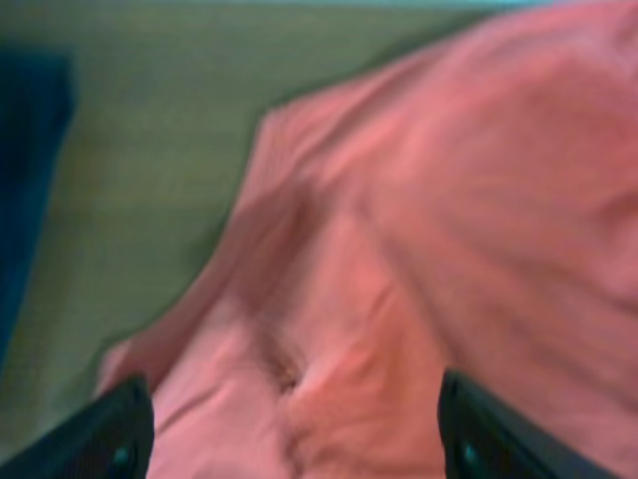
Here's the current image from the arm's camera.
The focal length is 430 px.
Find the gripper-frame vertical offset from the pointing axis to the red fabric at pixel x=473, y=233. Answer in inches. Shift 2.0 inches down.
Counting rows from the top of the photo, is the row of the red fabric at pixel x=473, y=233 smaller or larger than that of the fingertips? The row number is smaller for the red fabric at pixel x=473, y=233.
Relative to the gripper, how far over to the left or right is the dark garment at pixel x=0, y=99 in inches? 6.0 inches to the left, more or less.
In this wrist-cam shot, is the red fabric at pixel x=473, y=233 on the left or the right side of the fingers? That's right.
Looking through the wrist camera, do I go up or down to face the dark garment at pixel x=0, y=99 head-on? Up.
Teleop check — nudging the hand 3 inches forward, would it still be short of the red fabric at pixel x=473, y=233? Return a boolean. true
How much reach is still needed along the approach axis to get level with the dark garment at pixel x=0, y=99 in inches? Roughly 6.2 inches ahead of the tips.
